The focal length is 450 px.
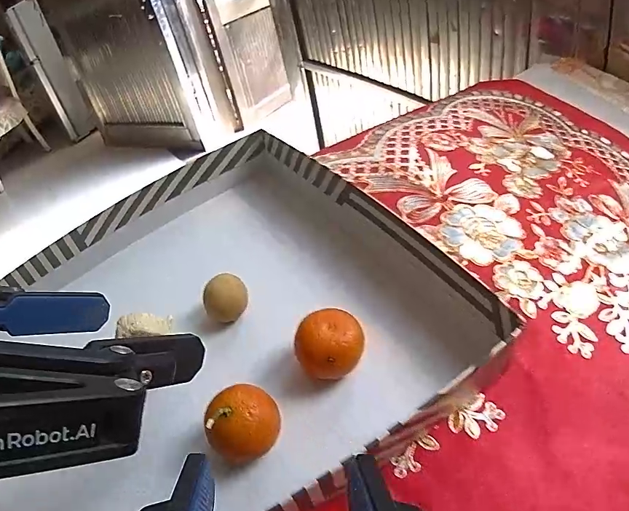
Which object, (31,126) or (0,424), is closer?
(0,424)

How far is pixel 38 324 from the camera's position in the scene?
165mm

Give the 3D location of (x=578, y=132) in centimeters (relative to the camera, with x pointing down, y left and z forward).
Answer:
(-12.0, -23.0, 33.7)

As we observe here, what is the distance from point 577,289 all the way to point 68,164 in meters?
2.57

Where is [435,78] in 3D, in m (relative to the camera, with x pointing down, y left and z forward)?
(-0.342, -0.229, 0.785)

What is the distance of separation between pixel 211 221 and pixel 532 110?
0.30 m

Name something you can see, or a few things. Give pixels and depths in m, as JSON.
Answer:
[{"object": "stemmed orange", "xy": [242, 422], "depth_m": 0.164}]

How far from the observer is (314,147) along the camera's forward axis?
1.31 metres

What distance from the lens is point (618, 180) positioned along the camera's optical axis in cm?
28.8

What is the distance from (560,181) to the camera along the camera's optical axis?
290 mm

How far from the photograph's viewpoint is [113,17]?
1.63m

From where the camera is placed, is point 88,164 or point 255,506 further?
point 88,164

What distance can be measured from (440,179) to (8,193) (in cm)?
268.3

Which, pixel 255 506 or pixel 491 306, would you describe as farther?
pixel 491 306

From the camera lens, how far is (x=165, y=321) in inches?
8.68

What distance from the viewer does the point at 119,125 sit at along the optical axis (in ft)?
7.10

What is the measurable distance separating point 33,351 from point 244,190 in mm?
231

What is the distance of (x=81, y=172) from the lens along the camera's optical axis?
211.8 centimetres
